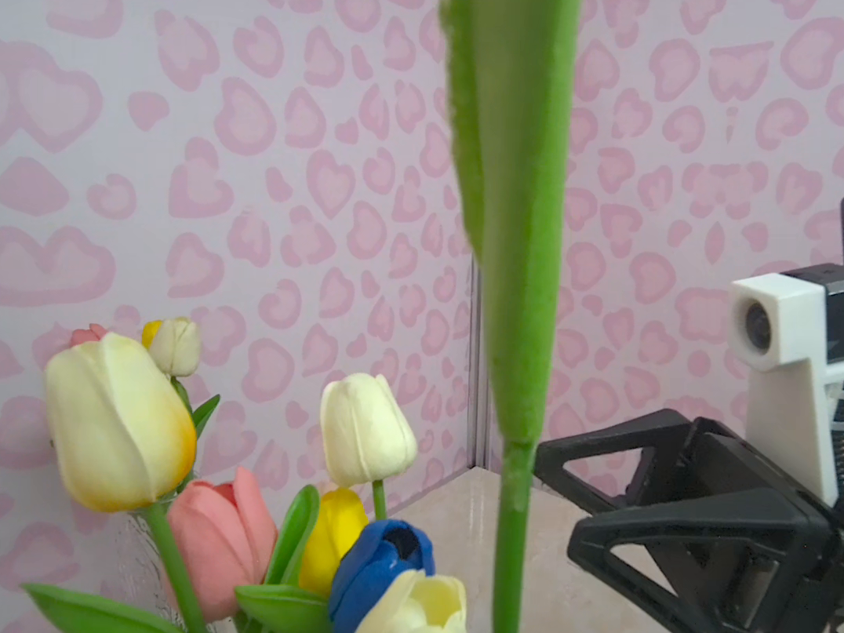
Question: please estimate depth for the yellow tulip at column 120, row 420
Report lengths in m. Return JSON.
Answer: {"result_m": 0.135}

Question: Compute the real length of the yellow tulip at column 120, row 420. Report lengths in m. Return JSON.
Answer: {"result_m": 0.044}

